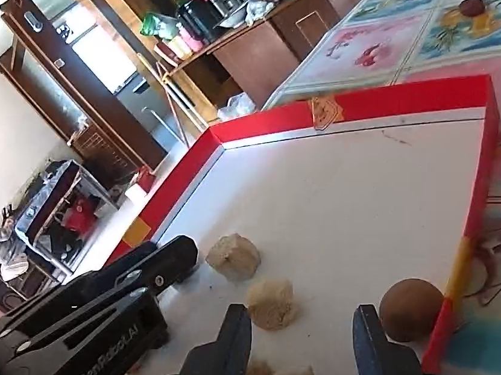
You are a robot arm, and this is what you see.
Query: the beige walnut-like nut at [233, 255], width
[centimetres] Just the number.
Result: 2.9
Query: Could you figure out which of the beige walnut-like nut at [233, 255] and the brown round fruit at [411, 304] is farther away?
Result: beige walnut-like nut
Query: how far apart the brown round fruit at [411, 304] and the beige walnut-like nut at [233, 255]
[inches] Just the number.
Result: 4.3
